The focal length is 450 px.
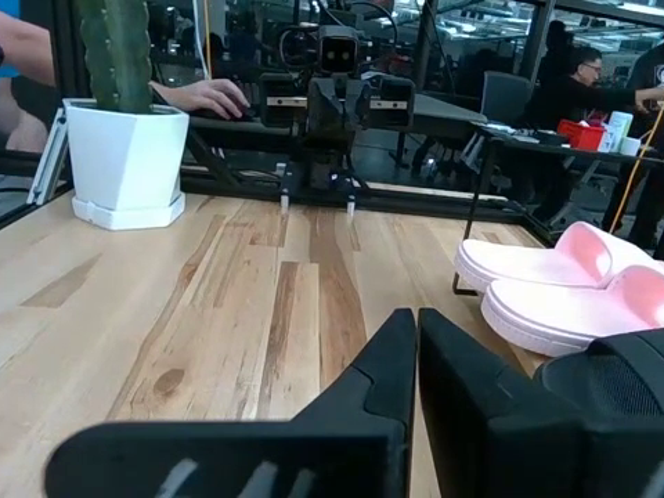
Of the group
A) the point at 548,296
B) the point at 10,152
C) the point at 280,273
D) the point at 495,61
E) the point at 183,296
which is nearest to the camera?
the point at 548,296

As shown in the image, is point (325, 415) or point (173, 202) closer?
point (325, 415)

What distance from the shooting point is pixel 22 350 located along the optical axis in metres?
0.357

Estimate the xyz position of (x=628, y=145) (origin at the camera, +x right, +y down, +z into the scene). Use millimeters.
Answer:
(1695, -591, 2391)

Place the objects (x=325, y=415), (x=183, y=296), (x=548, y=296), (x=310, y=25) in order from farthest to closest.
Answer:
(x=310, y=25) → (x=183, y=296) → (x=548, y=296) → (x=325, y=415)

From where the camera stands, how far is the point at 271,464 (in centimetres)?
3.6

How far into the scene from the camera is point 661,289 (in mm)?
356

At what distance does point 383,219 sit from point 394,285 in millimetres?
220

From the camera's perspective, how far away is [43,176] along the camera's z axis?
0.642 m

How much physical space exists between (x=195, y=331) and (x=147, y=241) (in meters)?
0.203

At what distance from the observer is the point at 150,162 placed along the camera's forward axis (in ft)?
1.835

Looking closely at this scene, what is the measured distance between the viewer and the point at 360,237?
639 mm

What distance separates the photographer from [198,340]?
15.29 inches

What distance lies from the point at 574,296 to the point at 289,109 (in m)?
0.403

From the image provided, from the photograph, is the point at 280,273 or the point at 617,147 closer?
the point at 280,273

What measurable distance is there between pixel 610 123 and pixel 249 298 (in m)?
2.668

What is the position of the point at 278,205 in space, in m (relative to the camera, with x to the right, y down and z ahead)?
(-0.082, -0.069, 0.723)

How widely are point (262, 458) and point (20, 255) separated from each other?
0.554 m

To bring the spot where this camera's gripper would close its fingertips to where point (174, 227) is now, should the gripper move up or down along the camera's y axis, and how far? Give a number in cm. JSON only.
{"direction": "up", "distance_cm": 4.6}

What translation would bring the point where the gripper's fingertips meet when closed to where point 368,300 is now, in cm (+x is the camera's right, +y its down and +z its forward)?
(1.8, 3.6, 36.9)

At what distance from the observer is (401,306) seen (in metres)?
0.474

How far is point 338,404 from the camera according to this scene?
0.062 meters

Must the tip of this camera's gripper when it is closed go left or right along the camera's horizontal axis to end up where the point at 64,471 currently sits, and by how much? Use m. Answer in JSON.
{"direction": "left", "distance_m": 0.044}

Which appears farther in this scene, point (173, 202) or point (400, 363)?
point (173, 202)

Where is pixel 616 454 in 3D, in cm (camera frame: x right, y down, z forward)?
(2.3, 1.6, 3.3)

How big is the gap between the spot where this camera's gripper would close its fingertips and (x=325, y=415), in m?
0.053

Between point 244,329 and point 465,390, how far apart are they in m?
0.360
